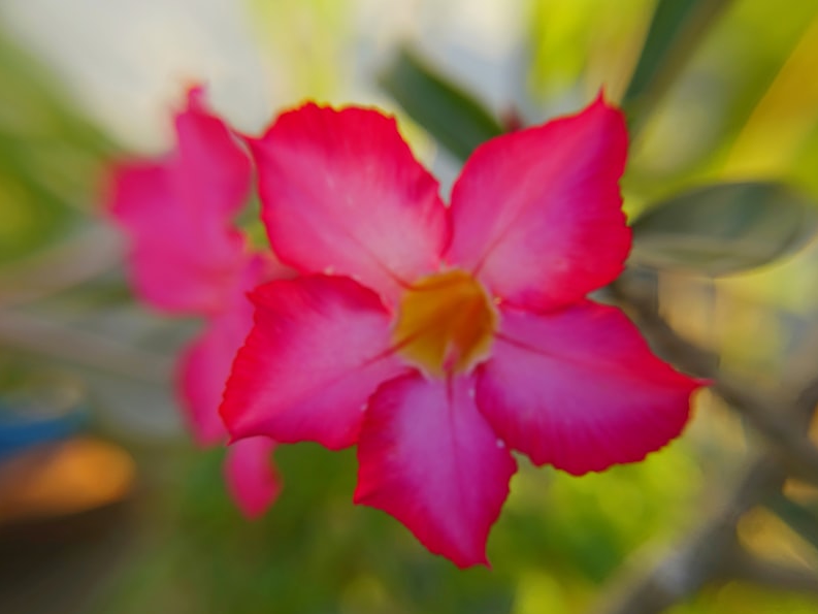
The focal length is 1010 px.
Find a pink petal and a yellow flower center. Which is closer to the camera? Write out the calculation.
Pink petal: at (185, 216), depth ≈ 17.7 cm
Yellow flower center: at (446, 322), depth ≈ 13.5 cm
Compare the depths: 13.5 < 17.7
Closer to the camera: yellow flower center
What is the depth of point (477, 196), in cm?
12.3
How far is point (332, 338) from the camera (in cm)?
12.5
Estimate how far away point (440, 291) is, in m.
0.135
